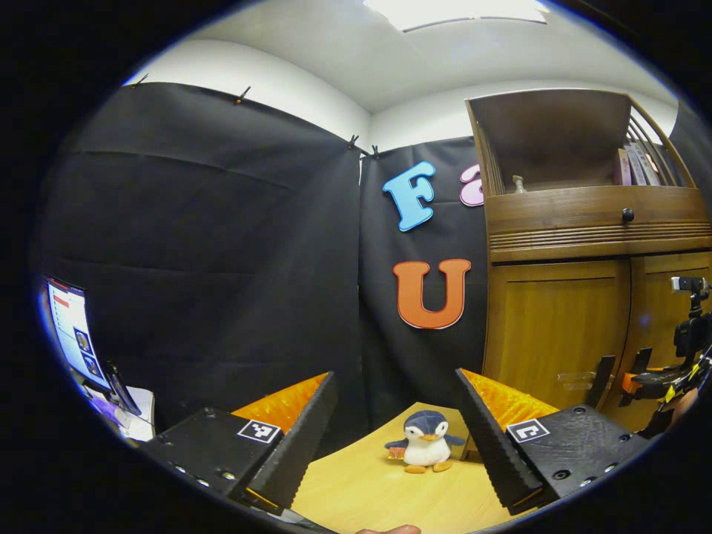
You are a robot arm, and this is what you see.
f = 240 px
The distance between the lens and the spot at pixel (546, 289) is 294 mm.
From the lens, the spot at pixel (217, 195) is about 588 mm away.
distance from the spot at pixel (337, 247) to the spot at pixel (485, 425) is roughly 824 mm
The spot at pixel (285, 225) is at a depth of 742 mm.
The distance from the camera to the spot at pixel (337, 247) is 868 mm.
